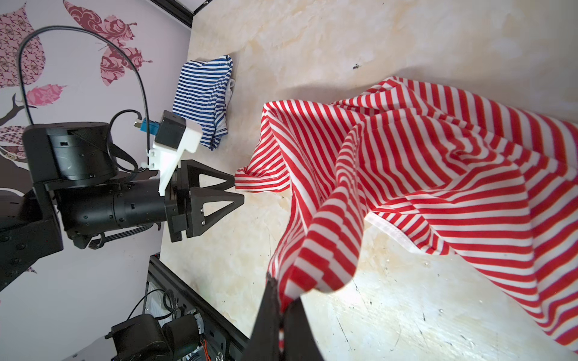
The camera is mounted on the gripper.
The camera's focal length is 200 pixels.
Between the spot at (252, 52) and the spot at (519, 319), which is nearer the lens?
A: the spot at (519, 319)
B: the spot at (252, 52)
A
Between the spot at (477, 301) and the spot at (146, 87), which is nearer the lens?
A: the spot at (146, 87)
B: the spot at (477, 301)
B
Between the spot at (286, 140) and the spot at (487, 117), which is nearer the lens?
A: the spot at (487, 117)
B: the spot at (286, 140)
A
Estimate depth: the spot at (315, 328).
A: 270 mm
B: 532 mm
A
